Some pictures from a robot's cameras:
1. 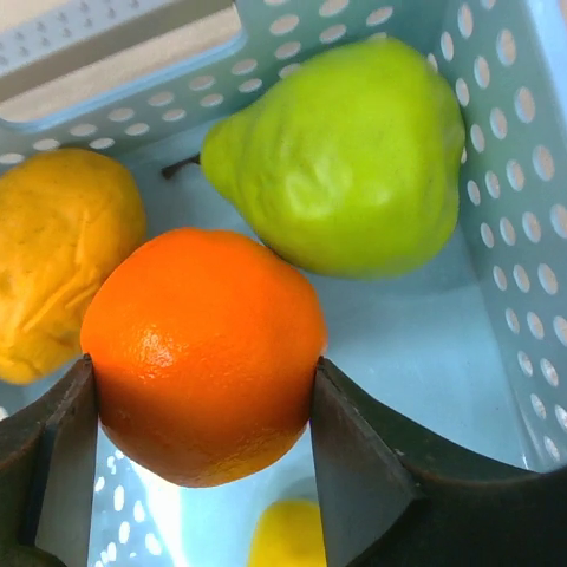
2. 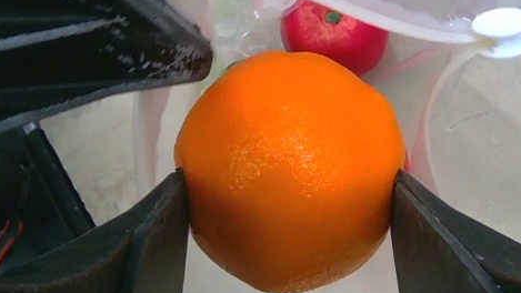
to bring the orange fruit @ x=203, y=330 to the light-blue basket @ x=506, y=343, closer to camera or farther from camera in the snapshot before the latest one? farther
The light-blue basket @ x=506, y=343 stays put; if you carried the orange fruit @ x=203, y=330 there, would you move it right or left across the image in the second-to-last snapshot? right
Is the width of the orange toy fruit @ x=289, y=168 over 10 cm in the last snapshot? no
